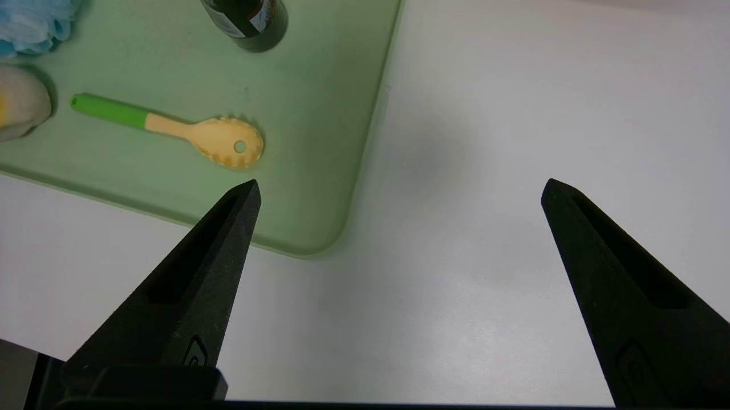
* **nearer of the black tube at pixel (244, 17) and the green-handled pasta spoon at pixel (170, 126):** black tube
* **camera-to-spot at pixel (481, 313) distance (m):** 0.267
* **the spot at pixel (702, 164) depth from viewpoint (m):** 0.250
* **camera-to-spot at pixel (572, 327) distance (m):** 0.258
* **nearer item, the spot at pixel (673, 77) vs the spot at pixel (63, 127):** spot at pixel (673, 77)
